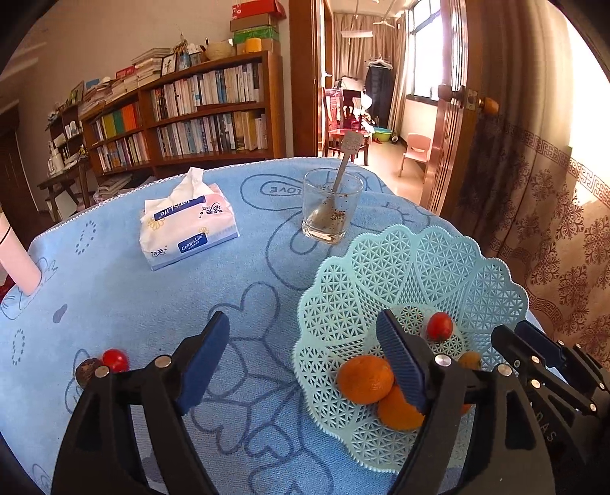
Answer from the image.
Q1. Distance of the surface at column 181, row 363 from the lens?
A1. Roughly 0.068 m from the viewpoint.

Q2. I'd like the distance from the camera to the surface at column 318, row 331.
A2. Close to 0.174 m.

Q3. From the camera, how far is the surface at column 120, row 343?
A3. That's 0.176 m.

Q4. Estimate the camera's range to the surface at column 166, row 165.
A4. Approximately 1.245 m.

